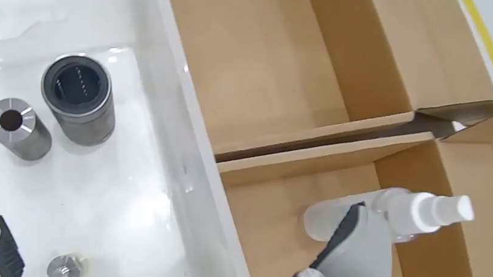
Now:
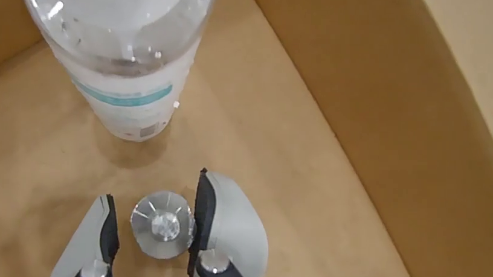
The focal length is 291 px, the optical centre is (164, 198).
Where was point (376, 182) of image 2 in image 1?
out of view
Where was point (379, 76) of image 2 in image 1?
[437, 257]
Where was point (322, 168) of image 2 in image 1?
out of view
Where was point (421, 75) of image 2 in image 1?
[456, 264]
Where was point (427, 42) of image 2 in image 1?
[462, 254]
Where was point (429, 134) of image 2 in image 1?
out of view
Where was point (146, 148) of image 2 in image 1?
[317, 246]
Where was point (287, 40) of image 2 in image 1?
hidden
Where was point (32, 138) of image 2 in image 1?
[267, 220]
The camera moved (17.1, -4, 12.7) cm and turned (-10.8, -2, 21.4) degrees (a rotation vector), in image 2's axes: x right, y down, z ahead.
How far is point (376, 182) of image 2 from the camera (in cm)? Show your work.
Same point in image 1: out of view, so can't triangulate
Depth ≈ 14.6 cm
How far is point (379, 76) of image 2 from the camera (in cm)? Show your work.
Same point in image 1: (437, 257)
Lens distortion: too large to triangulate
Depth ≈ 11.4 cm
